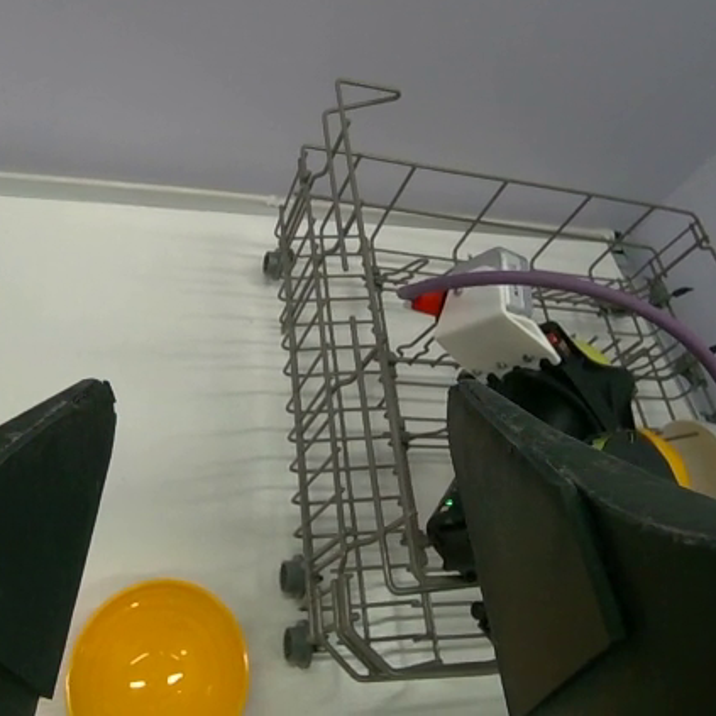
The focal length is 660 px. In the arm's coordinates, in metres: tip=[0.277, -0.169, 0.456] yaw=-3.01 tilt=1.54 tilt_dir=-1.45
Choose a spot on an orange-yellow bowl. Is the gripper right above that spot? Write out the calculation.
Orange-yellow bowl: at (159, 652)
Going straight down, the gripper lands at: (130, 678)
Offset right in the picture ≈ 0.018 m
Offset up in the picture ≈ 0.018 m
Picture right, in the arm's axes = (cos(yaw), sin(yaw)) = (cos(-3.01), sin(-3.01)) = (-0.991, -0.131)
Picture up, in the arm's axes = (-sin(yaw), cos(yaw)) = (0.131, -0.991)
Move = offset right × picture right + offset up × picture up = 0.018 × (-0.991, -0.131) + 0.018 × (0.131, -0.991) = (-0.015, -0.020) m
Target = tip + move = (0.277, -0.169) + (-0.015, -0.020) = (0.262, -0.189) m
Length of the move = √((-0.015)² + (-0.020)²) = 0.025 m
Lined up (within 0.02 m)? 0.025 ≥ 0.02, so no
